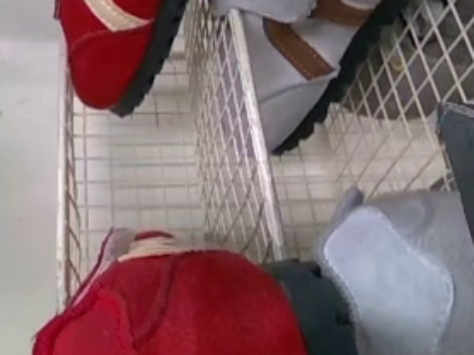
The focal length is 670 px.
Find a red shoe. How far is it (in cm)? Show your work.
Pixel: (169, 331)
Opposite edges: (53, 320), (303, 342)
Span in the image = √((303 − 53)² + (342 − 320)²) = 251 px
Real span ≈ 5.4 cm
Distance from the camera = focal length × real span / span in the image = 670 × 5.4 / 251 = 14.4 cm
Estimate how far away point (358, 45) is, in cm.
25.2
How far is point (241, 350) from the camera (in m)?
0.139
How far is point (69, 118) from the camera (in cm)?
25.5
